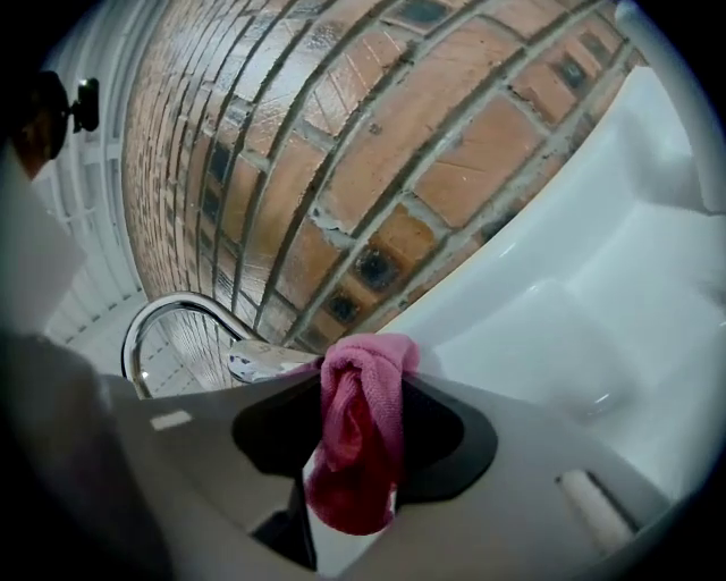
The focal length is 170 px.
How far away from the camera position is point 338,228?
0.150m

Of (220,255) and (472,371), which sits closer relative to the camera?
(472,371)

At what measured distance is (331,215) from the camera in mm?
146

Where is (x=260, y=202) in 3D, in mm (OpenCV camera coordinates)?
(-116, -94, 161)

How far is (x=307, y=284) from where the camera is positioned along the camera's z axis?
7.58 inches

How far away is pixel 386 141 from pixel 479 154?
6.8 cm

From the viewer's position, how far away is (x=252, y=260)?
0.206 m

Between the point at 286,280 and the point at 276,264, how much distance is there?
0.023 metres

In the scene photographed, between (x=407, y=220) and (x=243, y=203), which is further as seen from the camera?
(x=243, y=203)

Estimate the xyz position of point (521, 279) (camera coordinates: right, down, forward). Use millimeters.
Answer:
(108, -5, 95)

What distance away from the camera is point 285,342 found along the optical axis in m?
0.270

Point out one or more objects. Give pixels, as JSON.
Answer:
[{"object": "faucet handle", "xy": [262, 361]}, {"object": "cloth", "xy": [361, 437]}]

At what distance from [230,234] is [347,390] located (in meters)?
0.247

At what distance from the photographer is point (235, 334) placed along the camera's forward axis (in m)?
0.157

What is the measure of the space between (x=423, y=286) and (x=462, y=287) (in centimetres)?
3.4

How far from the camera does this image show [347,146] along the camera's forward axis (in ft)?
0.375

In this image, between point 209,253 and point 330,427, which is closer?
point 330,427

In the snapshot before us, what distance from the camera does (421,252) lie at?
0.137m
